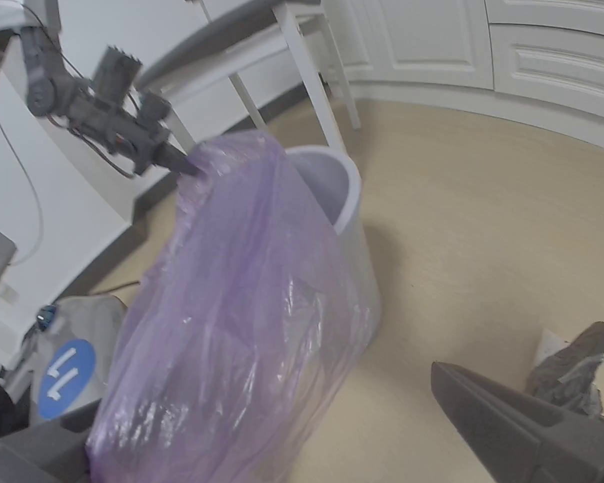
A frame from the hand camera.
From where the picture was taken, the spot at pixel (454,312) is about 333 millimeters away.
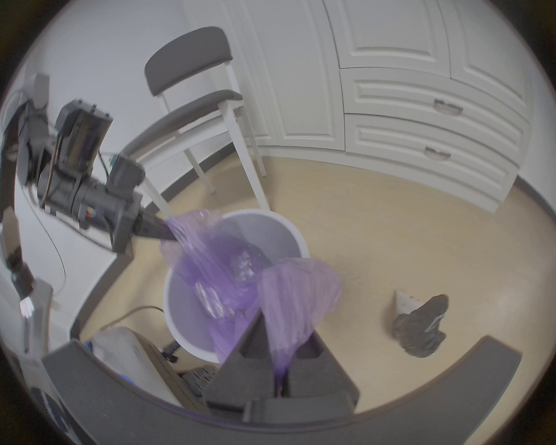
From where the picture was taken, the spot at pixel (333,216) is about 514 millimeters away.
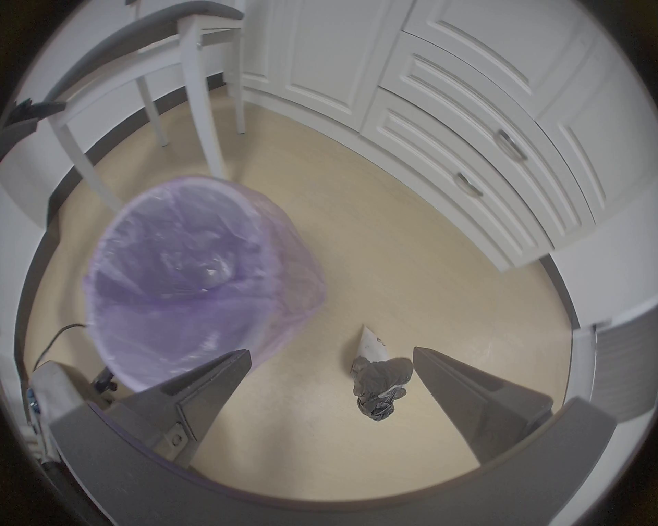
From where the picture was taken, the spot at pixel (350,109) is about 476 millimeters away.
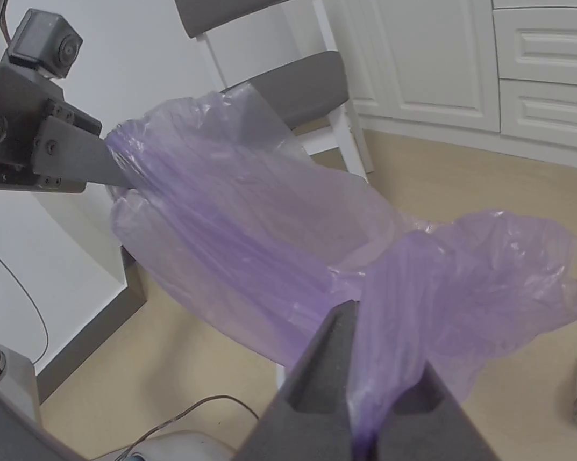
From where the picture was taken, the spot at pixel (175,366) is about 742 millimeters away.
